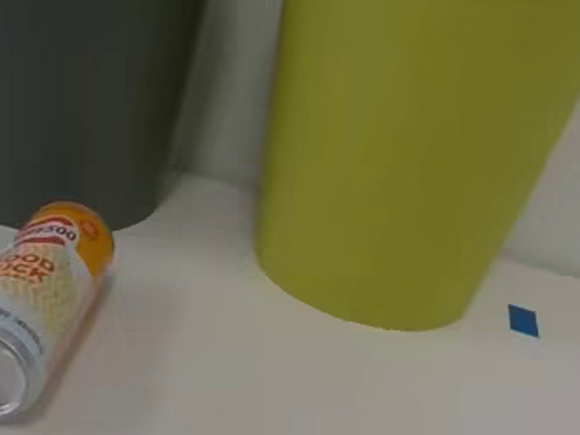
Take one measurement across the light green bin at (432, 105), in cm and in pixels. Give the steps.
True size ≈ 16.5 cm
Edge pixels: (271, 97), (555, 145)
Size in pixels = √((555 − 271)² + (145 − 97)²) = 288 px
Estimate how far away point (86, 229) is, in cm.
37.2
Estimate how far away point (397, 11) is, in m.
0.33
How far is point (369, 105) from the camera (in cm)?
36.2
